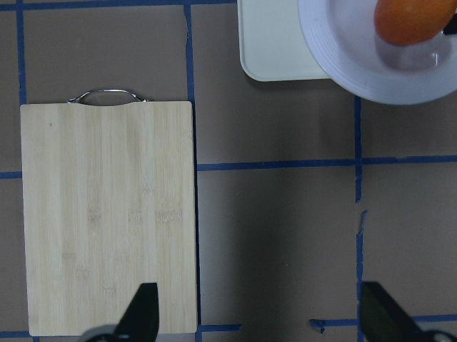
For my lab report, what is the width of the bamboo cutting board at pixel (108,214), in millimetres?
Close to 244 mm.
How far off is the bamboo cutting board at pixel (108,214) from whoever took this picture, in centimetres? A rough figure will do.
Around 47 cm.
